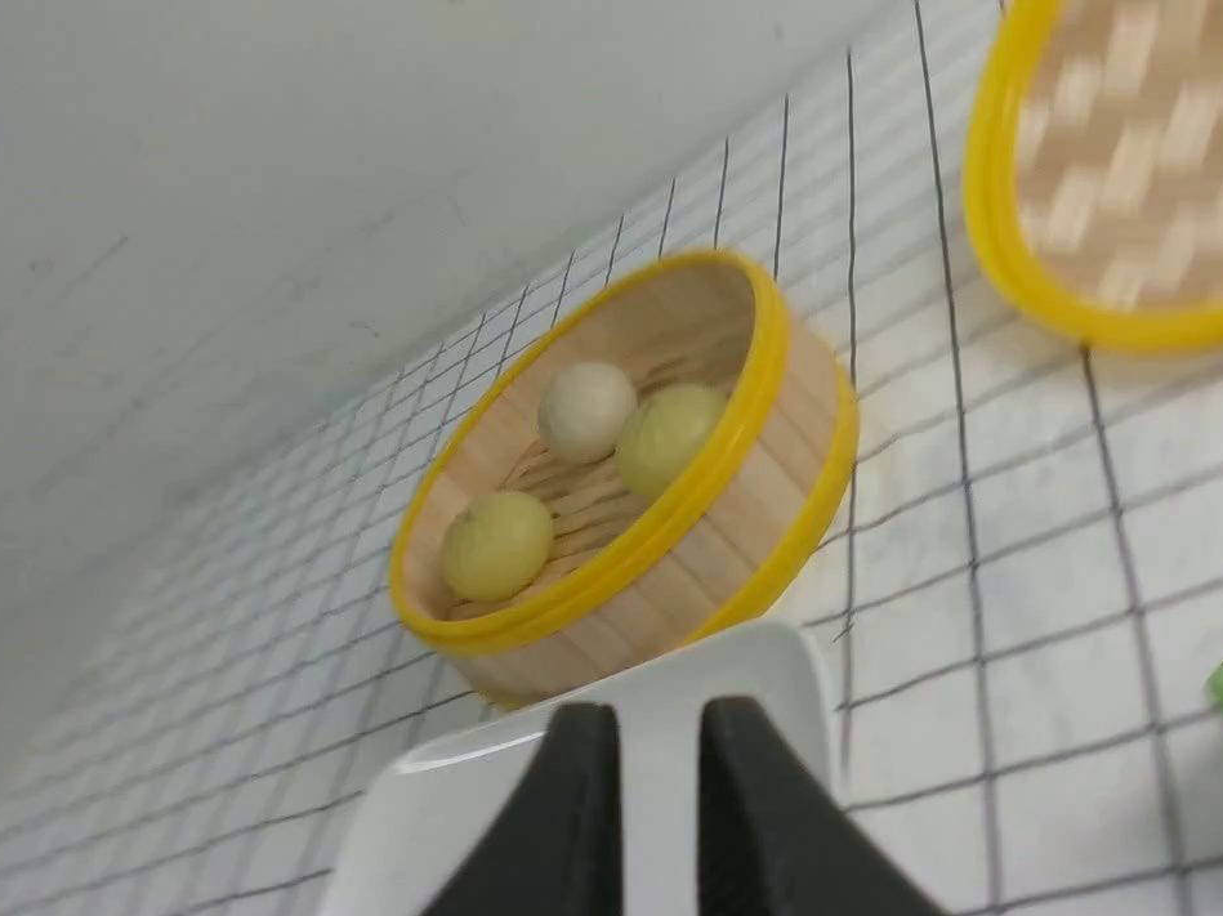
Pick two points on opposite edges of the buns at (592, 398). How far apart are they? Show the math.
Actual size ≈ 4.7 cm
Endpoints: (557, 457), (612, 365)
Size in the image = √((612 − 557)² + (457 − 365)²) = 107 px
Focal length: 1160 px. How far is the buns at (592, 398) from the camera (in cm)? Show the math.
Distance = focal length × actual size ÷ size in the image = 1160 × 4.7 ÷ 107 = 51.0 cm
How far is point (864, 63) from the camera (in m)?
0.65
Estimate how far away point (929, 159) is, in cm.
54.3
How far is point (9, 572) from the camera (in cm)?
106.0
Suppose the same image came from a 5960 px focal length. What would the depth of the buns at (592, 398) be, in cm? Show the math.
Distance = focal length × actual size ÷ size in the image = 5960 × 4.7 ÷ 107 = 261.8 cm
